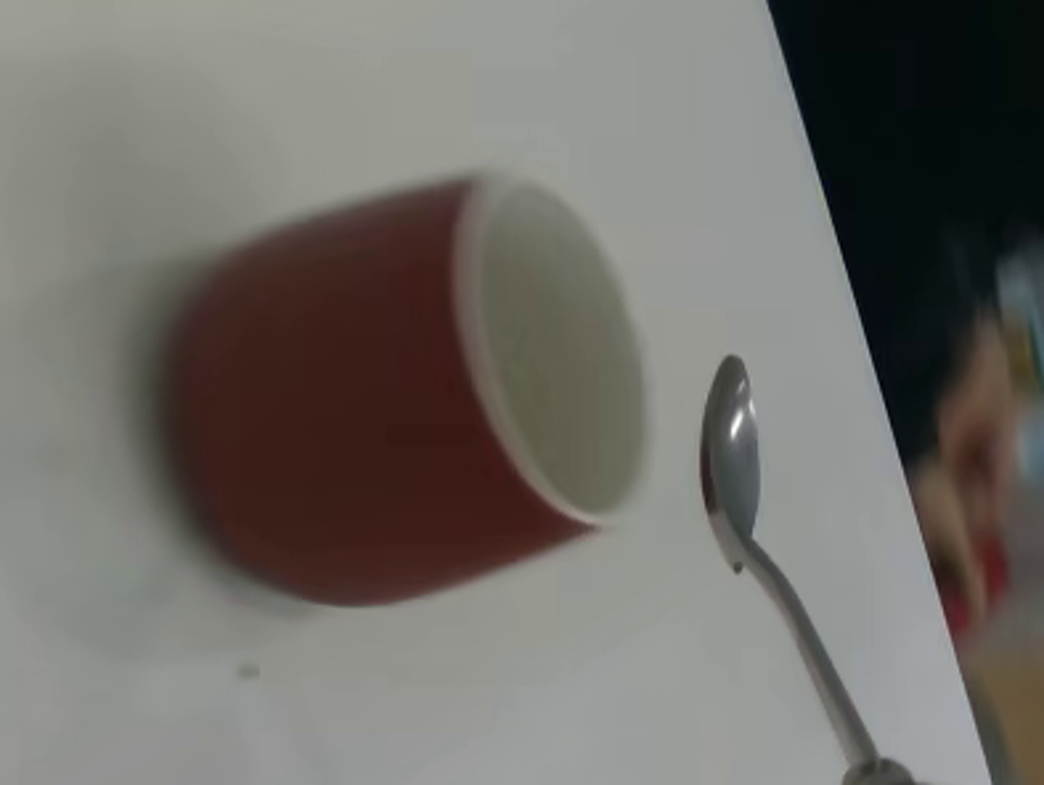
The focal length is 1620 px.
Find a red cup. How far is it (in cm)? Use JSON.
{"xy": [406, 375], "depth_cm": 33.6}
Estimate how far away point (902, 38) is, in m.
1.045
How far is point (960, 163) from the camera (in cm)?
107.4
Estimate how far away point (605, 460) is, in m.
0.365
